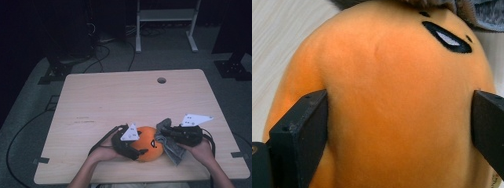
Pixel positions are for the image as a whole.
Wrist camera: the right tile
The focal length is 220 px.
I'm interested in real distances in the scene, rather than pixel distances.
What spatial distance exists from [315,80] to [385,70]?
0.03m

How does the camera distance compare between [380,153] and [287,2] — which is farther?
[287,2]

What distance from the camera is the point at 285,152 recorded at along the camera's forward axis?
0.06 metres

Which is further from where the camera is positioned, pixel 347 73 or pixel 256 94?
pixel 256 94

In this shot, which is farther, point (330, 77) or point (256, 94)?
point (256, 94)

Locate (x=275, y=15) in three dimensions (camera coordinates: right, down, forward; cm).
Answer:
(-12.8, -9.8, 27.0)

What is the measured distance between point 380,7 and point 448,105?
5.4 centimetres

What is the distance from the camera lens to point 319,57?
9.4 cm

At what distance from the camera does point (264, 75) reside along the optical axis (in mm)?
220

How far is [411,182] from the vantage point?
3.21 inches

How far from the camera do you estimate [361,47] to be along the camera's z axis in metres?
0.09

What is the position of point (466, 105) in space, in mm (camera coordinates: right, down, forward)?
(36, 5, 89)

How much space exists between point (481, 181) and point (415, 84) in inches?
1.93

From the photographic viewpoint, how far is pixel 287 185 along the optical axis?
65 millimetres

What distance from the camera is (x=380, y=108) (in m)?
0.08

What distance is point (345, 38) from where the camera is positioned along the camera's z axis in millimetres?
92

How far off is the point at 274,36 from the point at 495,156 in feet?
0.83
